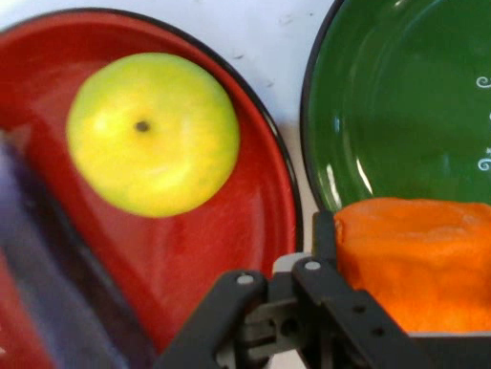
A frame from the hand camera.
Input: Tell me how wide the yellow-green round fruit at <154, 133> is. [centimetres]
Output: The yellow-green round fruit at <154, 133>: about 8 centimetres.
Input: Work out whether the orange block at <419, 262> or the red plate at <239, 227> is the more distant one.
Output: That would be the red plate.
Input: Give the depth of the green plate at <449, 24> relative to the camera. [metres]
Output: The green plate at <449, 24> sits about 0.31 metres away.
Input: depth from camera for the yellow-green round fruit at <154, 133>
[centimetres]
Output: 27 centimetres from the camera.
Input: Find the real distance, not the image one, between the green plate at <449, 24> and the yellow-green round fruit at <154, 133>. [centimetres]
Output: approx 16 centimetres
